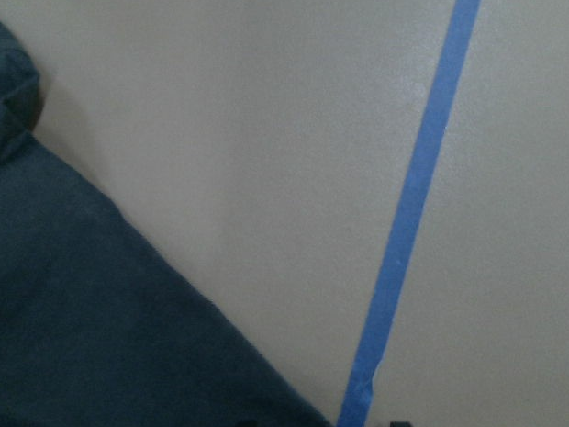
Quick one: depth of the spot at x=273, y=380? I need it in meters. 0.157 meters.
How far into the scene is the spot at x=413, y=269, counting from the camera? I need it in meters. 0.165 meters.
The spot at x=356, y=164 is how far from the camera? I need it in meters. 0.173 meters.
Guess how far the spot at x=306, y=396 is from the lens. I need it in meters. 0.159 meters.
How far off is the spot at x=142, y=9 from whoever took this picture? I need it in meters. 0.188 meters.
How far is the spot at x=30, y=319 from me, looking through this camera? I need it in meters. 0.165 meters.
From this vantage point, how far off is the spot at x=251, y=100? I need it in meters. 0.179 meters.
